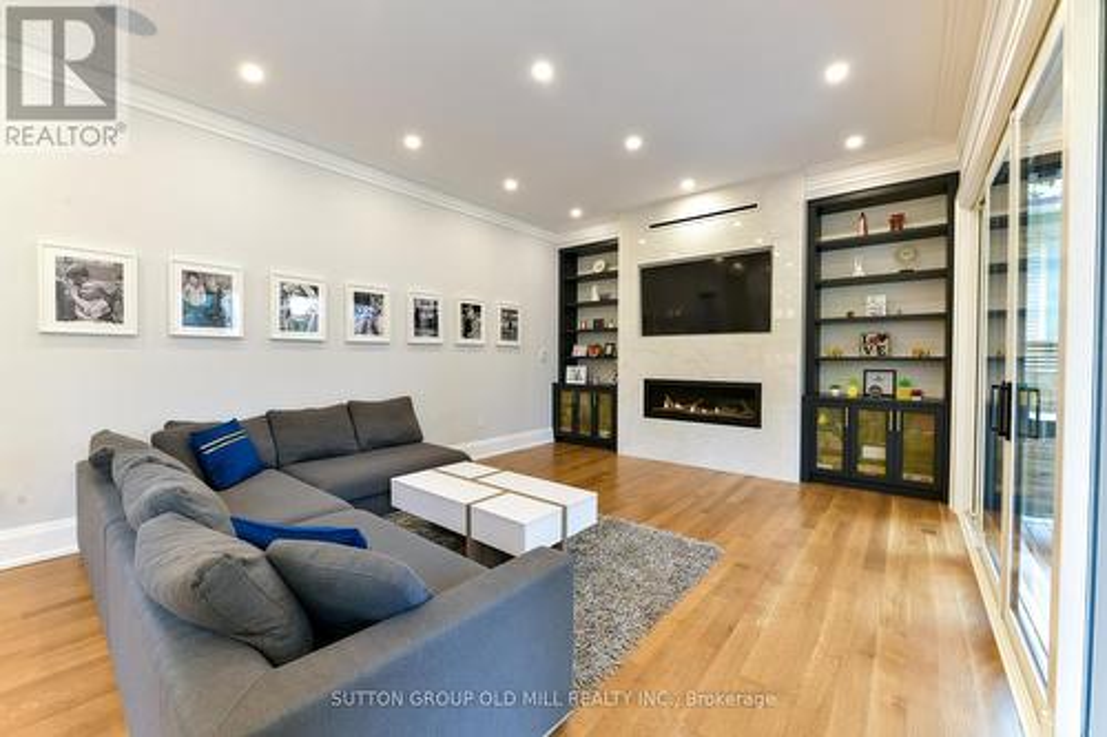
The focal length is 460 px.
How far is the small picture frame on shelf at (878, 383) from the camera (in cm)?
440.2
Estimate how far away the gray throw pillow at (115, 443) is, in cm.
231.2
